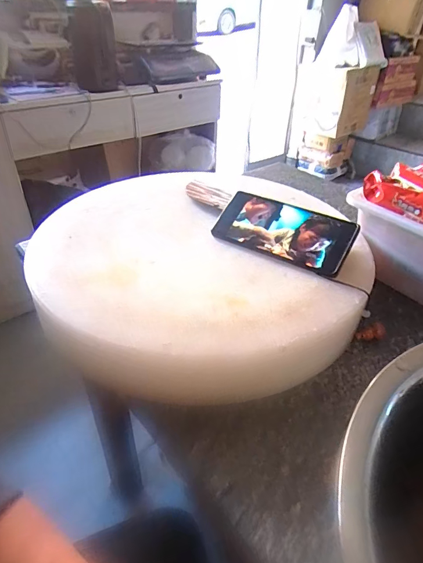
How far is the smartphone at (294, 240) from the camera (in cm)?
45.6
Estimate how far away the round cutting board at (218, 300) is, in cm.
47.3
